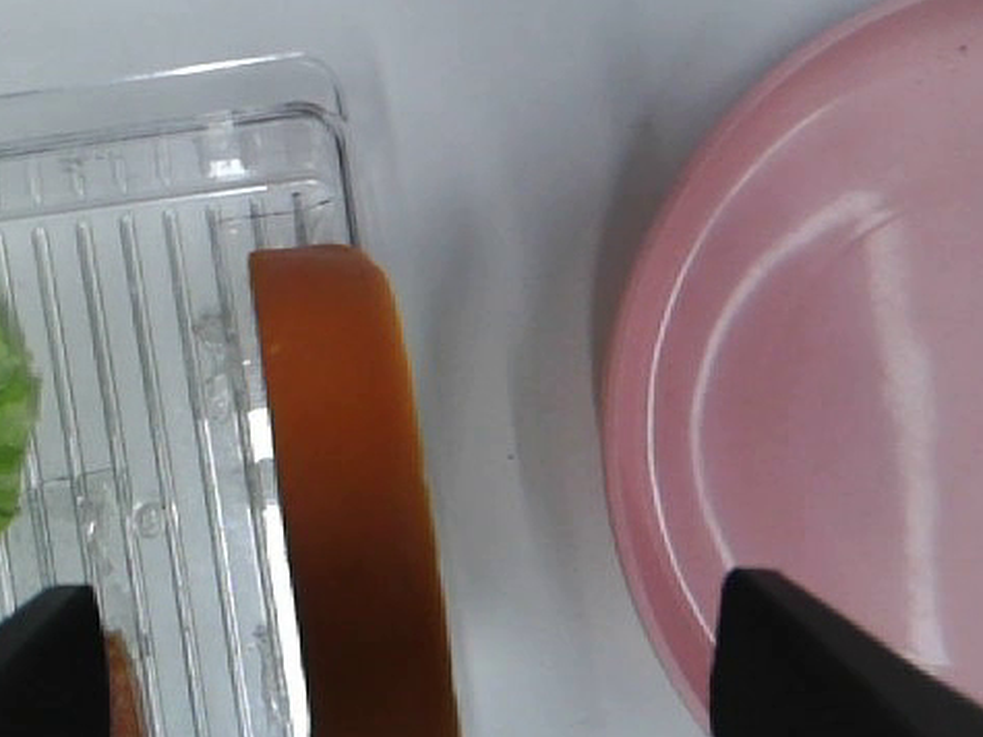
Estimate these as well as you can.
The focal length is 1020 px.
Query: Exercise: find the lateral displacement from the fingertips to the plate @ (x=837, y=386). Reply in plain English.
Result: To be in line with the plate @ (x=837, y=386), the fingertips should slide 10.7 cm right.
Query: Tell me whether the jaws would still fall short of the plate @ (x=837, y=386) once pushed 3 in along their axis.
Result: yep
